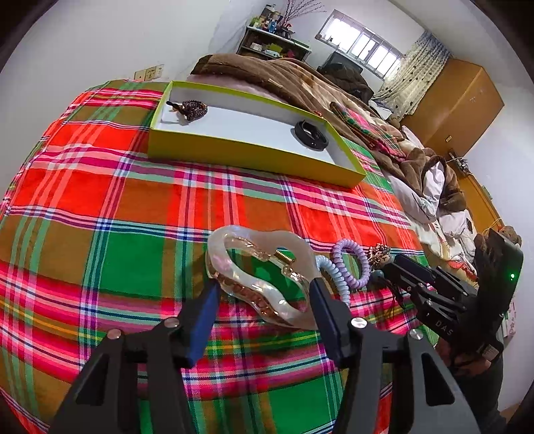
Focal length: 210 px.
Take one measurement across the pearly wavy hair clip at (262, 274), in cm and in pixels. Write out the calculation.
Real span ≈ 5.3 cm
Endpoints: (258, 313), (267, 231)
Span in pixels = √((267 − 258)² + (313 − 231)²) = 82 px
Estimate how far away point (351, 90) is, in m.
1.717
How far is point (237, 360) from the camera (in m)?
0.109
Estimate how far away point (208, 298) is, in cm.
9.5
